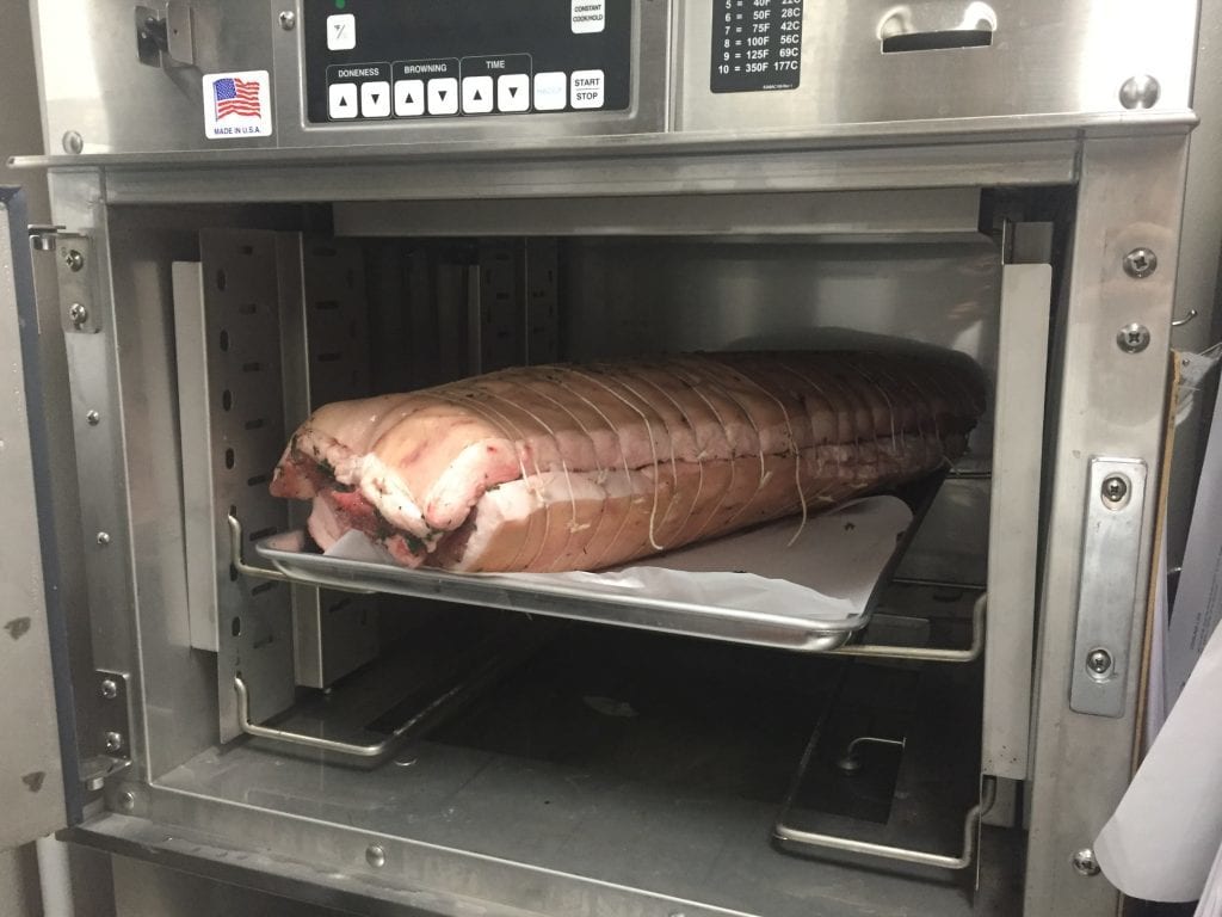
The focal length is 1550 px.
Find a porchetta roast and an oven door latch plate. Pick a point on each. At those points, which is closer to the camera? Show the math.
Porchetta roast: at (623, 455), depth ≈ 115.3 cm
Oven door latch plate: at (1109, 586), depth ≈ 93.5 cm
Depths: 93.5 < 115.3
Answer: oven door latch plate
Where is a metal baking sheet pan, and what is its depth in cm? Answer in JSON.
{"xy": [680, 579], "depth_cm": 111.5}
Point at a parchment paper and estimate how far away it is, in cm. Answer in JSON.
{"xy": [747, 565], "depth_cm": 124.7}
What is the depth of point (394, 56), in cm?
102.7
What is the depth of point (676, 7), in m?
0.958
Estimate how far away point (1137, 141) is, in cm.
90.0
